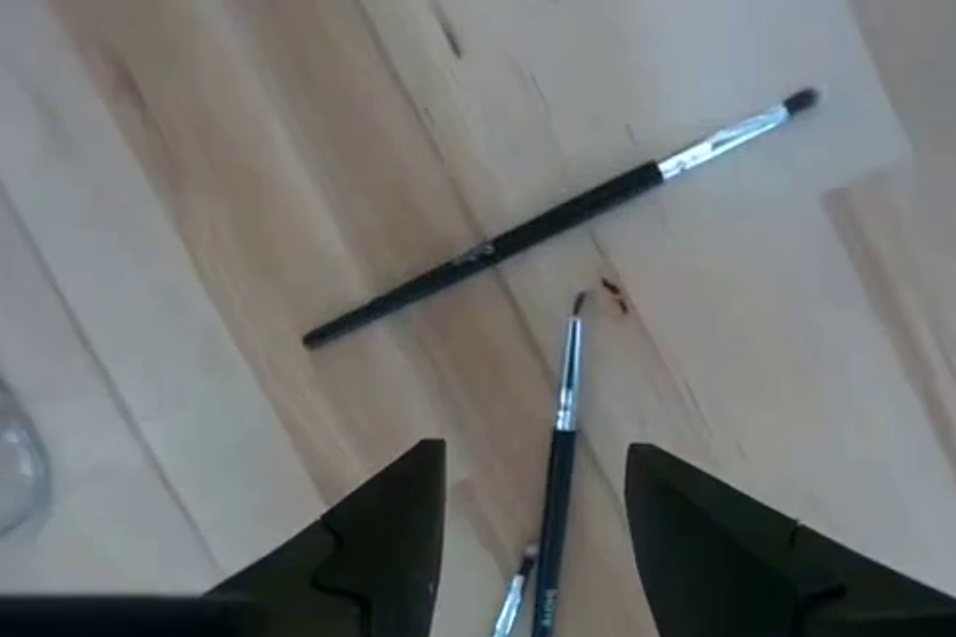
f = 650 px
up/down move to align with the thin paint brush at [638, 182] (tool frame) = 4 centimeters up
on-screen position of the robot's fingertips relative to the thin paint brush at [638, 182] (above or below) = below
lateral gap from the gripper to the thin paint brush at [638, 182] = 3 centimeters right
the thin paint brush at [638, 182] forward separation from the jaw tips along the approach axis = 6 centimeters
